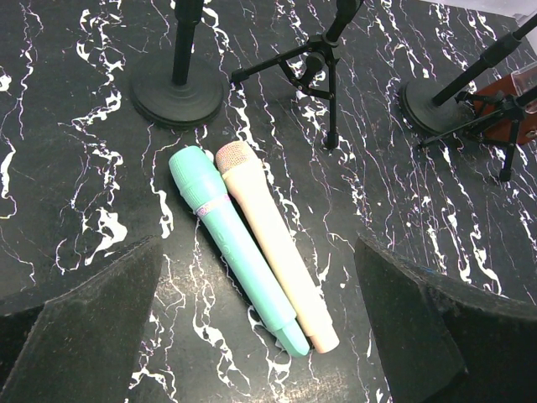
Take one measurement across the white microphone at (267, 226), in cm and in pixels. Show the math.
Physical size ≈ 23.1 cm
Endpoints: (230, 144), (325, 352)
Size in the image = √((325 - 230)² + (352 - 144)²) = 229 px
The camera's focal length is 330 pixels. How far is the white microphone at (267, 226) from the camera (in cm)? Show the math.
Distance = focal length · physical size / size in the image = 330 · 23.1 / 229 = 33.3 cm
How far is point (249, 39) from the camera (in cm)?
46.8
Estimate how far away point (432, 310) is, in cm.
8.3
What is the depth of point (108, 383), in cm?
9.8
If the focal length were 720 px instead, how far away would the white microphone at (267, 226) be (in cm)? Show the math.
Distance = focal length · physical size / size in the image = 720 · 23.1 / 229 = 72.6 cm
